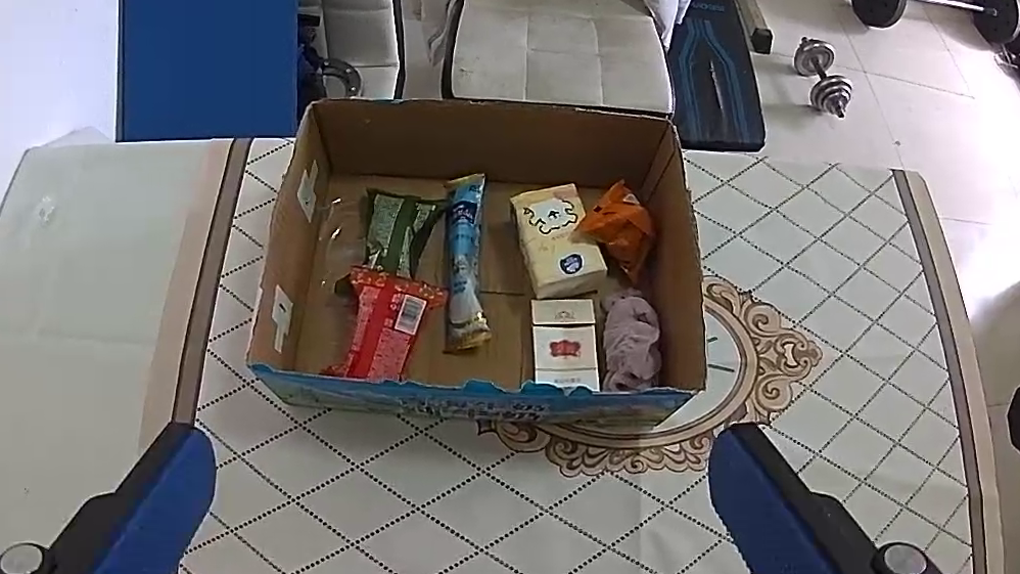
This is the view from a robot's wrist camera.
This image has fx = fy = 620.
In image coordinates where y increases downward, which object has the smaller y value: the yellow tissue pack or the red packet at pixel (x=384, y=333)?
The yellow tissue pack.
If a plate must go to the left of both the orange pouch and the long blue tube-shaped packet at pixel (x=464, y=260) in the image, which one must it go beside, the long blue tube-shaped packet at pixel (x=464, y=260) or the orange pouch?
The long blue tube-shaped packet.
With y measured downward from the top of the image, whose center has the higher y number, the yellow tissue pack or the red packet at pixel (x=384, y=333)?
The red packet.
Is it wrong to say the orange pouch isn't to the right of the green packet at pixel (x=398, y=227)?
Yes.
